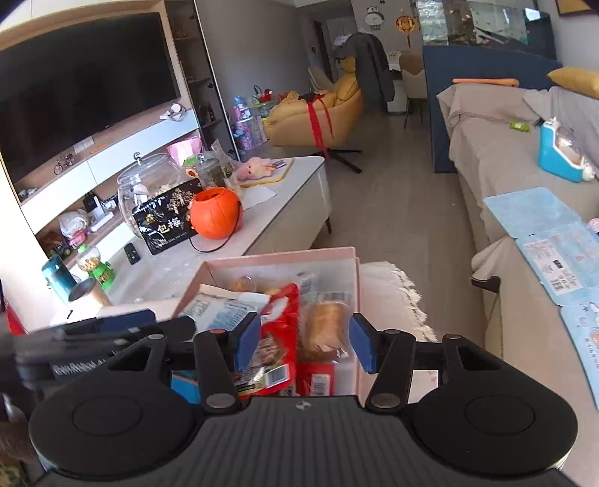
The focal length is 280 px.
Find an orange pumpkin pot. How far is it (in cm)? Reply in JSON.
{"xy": [215, 206], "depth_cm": 68.7}
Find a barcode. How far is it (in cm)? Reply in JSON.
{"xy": [279, 374], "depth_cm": 20.1}
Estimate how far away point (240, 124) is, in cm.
293.9
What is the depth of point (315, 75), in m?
3.577
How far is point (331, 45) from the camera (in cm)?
480.1
